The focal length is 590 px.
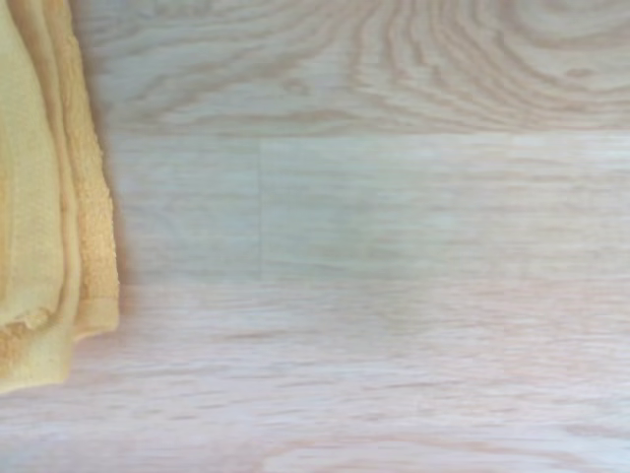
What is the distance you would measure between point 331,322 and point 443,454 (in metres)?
0.065

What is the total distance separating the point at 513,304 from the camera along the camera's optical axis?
0.737 feet

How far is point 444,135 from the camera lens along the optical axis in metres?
0.225

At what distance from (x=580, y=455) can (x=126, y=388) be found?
172mm

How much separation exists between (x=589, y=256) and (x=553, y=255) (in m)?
0.014

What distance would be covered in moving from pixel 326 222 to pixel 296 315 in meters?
0.037

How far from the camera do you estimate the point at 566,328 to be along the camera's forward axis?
0.225 m

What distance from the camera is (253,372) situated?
0.729 ft

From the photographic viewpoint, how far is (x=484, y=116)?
226 mm

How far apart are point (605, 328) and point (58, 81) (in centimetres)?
22.4

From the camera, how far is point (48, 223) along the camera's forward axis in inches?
8.38

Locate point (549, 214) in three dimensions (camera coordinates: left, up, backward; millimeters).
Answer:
(-86, 10, -226)

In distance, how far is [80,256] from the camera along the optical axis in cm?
21.8

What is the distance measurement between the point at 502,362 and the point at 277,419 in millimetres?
88

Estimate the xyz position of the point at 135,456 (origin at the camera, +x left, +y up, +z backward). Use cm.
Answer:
(7.0, -8.1, -22.2)

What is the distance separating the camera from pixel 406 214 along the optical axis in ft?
0.736

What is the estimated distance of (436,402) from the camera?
8.79 inches

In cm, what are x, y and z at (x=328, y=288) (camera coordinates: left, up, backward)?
(-0.2, -1.8, -22.3)
